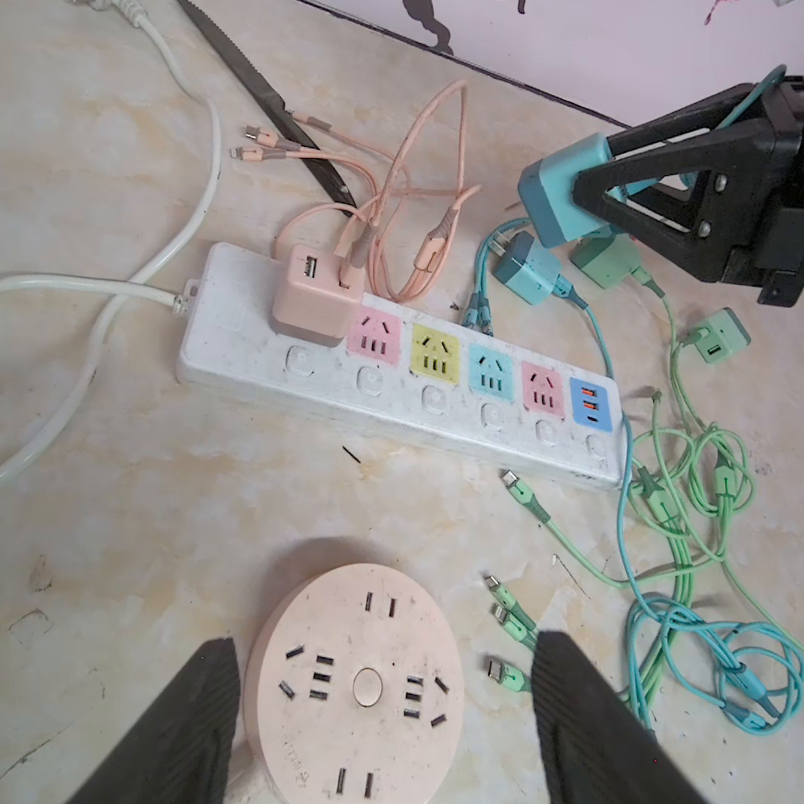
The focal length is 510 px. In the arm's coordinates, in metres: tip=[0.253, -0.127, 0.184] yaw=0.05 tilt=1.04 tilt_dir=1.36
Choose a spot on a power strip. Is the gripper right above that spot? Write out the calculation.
Power strip: at (422, 381)
Spot straight below the gripper: (234, 679)
Gap right in the image ≈ 0.087 m
Gap up in the image ≈ 0.148 m
Image right, in the arm's axes = (cos(yaw), sin(yaw)) = (cos(0.05), sin(0.05)) = (0.999, 0.050)
Image up, in the arm's axes = (-sin(yaw), cos(yaw)) = (-0.050, 0.999)
Move = gap right × image right + gap up × image up = 0.087 × (0.999, 0.050) + 0.148 × (-0.050, 0.999) = (0.080, 0.152) m
Goal = tip + move = (0.253, -0.127) + (0.080, 0.152) = (0.333, 0.025) m
Length of the move = √(0.080² + 0.152²) = 0.172 m
Lined up (within 0.02 m)? 0.172 ≥ 0.02, so no
